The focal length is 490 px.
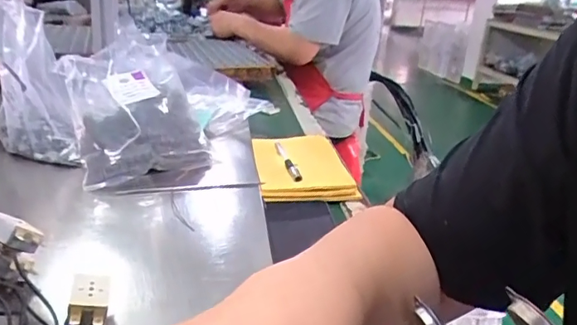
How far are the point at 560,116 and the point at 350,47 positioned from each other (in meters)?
1.320

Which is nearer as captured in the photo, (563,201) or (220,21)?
(563,201)

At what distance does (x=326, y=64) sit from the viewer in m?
1.551

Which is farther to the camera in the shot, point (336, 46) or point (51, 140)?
point (336, 46)

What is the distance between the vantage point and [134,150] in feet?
1.990

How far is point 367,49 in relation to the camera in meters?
1.660

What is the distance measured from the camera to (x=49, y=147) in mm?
654

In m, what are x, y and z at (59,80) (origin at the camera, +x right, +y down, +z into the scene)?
(-0.318, -0.113, 0.683)

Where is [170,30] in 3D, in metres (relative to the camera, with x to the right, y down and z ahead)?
(-0.436, -0.488, 1.816)

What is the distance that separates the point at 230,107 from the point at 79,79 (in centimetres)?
26.7

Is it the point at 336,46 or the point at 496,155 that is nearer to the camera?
the point at 496,155

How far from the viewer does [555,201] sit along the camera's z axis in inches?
11.21

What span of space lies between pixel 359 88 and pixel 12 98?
4.083 ft

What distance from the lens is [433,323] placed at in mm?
262

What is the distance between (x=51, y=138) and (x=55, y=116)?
39mm

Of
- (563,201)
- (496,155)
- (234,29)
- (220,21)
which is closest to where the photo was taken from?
(563,201)

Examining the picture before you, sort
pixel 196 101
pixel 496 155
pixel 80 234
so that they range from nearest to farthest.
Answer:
pixel 496 155 → pixel 80 234 → pixel 196 101

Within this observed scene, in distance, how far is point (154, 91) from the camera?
0.664 metres

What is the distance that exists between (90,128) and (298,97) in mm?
671

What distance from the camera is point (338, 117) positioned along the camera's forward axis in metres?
1.647

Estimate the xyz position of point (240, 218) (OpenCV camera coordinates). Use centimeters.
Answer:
(-6.2, 7.3, 63.7)

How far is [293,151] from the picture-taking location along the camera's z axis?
2.651 feet

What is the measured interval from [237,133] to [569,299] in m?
0.600
